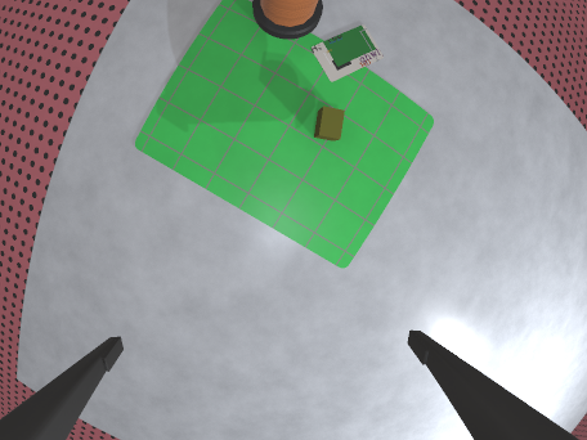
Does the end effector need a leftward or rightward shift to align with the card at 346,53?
right
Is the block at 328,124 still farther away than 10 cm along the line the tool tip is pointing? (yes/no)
yes
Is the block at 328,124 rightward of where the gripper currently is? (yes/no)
yes
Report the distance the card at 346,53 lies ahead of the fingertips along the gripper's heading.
32.2 cm
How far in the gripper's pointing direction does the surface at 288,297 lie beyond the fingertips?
32.4 cm
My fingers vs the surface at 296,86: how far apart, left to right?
right: 4.3 cm
